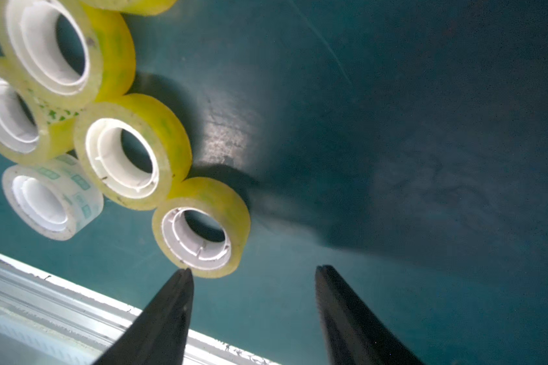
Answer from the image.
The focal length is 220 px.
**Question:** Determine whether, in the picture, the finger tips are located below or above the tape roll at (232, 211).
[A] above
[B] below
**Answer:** B

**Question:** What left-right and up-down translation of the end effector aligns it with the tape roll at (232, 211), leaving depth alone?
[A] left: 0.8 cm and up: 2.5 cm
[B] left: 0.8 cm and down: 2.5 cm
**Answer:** A

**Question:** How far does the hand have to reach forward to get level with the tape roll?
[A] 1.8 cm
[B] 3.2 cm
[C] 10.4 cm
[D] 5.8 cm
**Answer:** A

